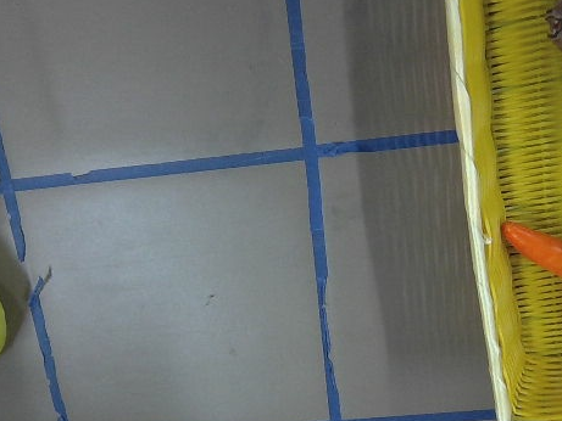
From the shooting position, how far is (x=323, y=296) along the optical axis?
1.497ft

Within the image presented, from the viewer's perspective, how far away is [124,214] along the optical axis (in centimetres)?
45.5

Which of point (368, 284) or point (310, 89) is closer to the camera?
point (310, 89)

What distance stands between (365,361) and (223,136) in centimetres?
21.7

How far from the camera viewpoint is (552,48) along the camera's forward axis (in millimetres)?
398

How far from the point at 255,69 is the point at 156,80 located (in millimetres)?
75

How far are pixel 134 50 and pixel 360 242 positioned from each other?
0.224 m

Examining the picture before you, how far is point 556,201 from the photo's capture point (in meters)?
0.419

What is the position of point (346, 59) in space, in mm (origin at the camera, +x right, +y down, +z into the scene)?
(48, -110, 417)

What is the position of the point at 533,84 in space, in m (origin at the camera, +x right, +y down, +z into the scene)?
(0.179, -0.090, 0.404)

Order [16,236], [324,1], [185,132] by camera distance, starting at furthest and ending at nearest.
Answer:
[16,236] → [185,132] → [324,1]

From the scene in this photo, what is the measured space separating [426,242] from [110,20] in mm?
291

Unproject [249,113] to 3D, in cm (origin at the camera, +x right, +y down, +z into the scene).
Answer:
(-2.4, -7.3, 43.1)

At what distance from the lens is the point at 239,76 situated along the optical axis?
425 millimetres

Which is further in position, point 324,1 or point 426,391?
point 426,391

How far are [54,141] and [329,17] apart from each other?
231mm

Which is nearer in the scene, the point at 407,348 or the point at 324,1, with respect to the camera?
the point at 324,1

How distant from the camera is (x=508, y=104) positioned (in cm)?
40.8

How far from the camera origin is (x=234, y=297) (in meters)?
0.462

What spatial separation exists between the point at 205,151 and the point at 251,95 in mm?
56

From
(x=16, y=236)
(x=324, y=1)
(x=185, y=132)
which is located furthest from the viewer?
(x=16, y=236)

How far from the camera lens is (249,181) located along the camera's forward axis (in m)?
0.441

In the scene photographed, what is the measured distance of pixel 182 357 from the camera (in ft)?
1.568
